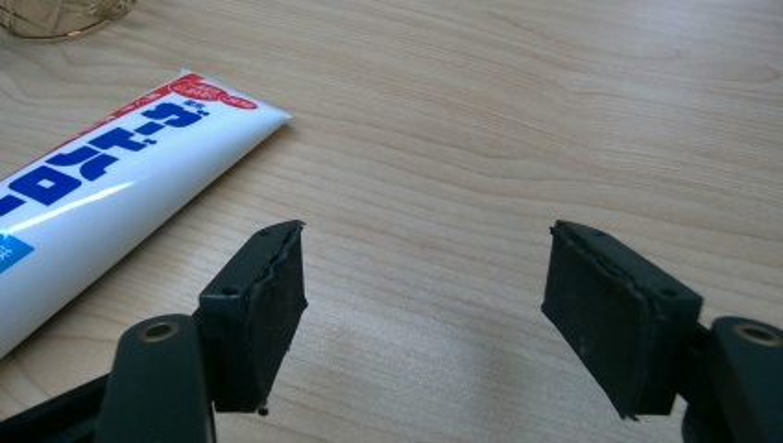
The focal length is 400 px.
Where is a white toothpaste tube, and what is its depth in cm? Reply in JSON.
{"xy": [87, 200], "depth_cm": 12.4}
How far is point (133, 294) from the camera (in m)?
0.14
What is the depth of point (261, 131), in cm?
15.9
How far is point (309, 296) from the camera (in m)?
0.14
